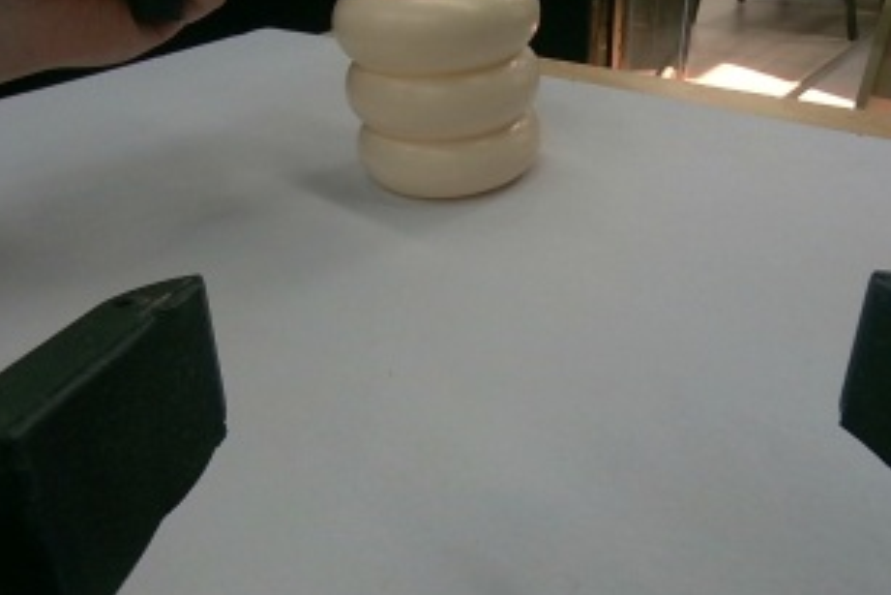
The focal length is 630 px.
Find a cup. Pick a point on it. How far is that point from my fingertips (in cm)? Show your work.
Where the fingertips would meet: at (536, 344), depth ≈ 11.2 cm
Cup: at (442, 91), depth ≈ 29.9 cm
Forward = object depth - fingertip depth = 29.9 - 11.2 = 18.7 cm
Right of the fingertips ≈ -3.0 cm
Down from the fingertips ≈ -10.9 cm
Straight-line distance = sqrt(forward^2 + right^2 + down^2) = sqrt(18.7^2 + (-3.0)^2 + (-10.9)^2) = 21.9 cm
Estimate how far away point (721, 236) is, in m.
0.290
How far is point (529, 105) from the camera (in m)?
0.324
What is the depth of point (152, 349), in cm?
7.3
